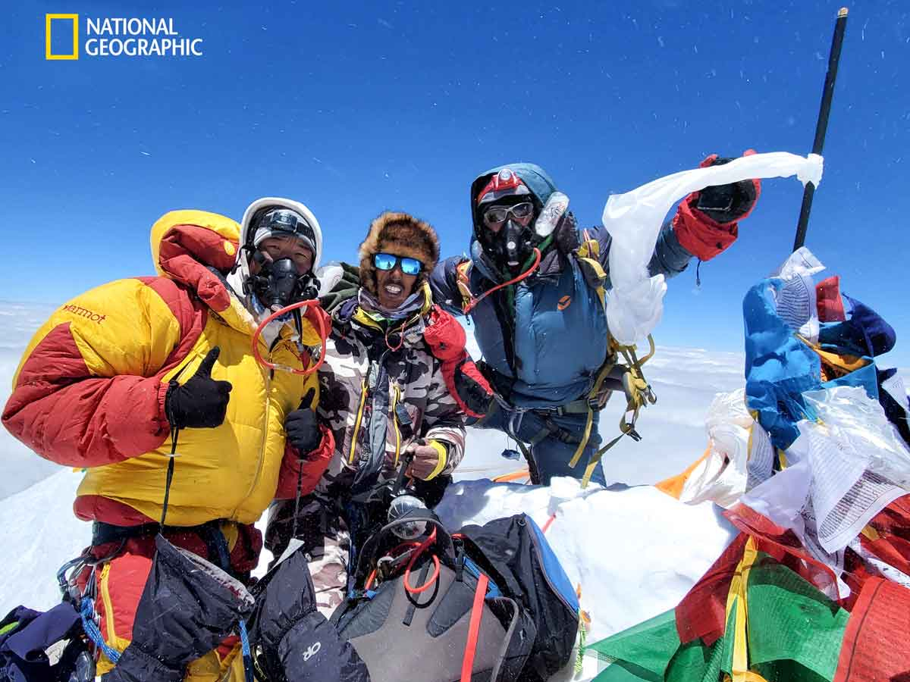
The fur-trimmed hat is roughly 0.26 meters across.
